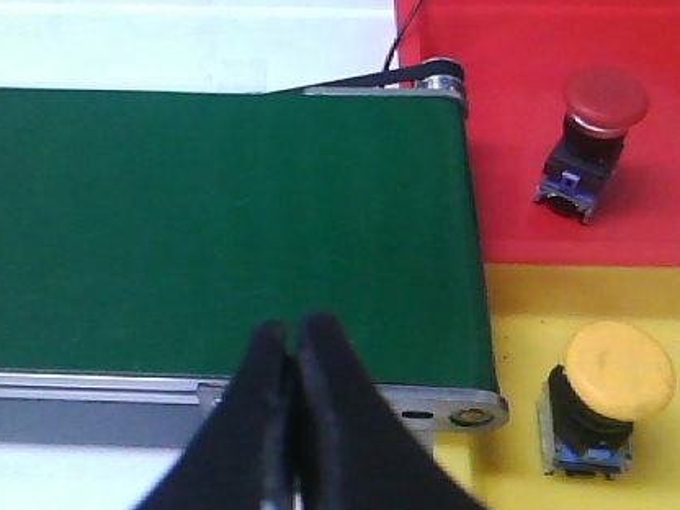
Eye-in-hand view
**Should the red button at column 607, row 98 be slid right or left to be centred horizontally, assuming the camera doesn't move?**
Left.

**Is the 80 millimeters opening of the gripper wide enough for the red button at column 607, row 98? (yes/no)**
Yes.

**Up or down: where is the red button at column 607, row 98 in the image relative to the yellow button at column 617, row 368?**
Up.

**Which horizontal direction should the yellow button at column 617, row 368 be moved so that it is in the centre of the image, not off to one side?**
Left.

